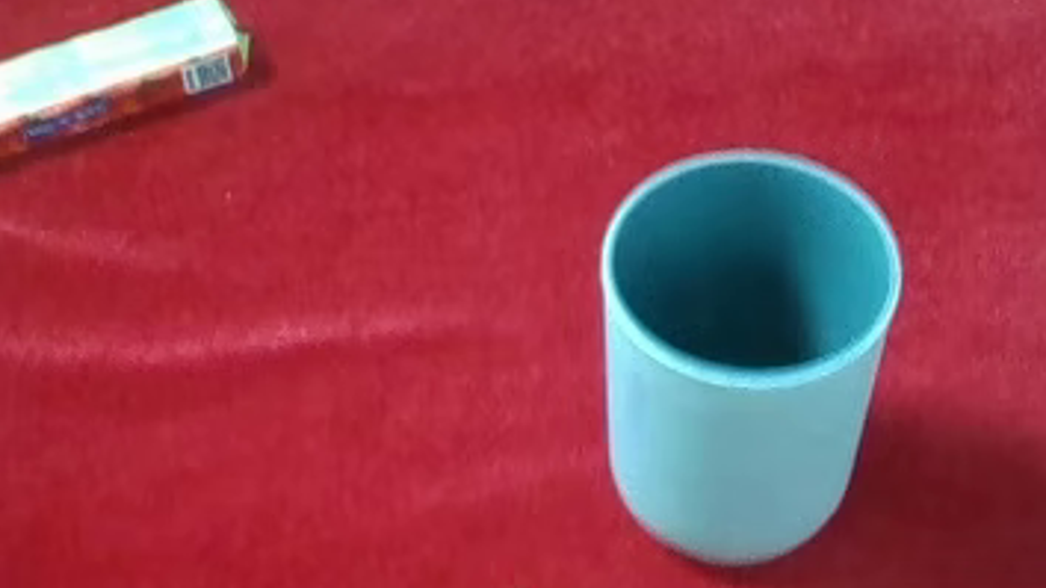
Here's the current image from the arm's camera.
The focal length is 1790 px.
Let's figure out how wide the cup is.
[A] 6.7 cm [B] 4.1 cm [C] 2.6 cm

A

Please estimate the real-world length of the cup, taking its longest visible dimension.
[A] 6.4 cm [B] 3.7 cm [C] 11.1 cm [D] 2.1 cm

C

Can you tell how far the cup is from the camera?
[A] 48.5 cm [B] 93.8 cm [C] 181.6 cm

A

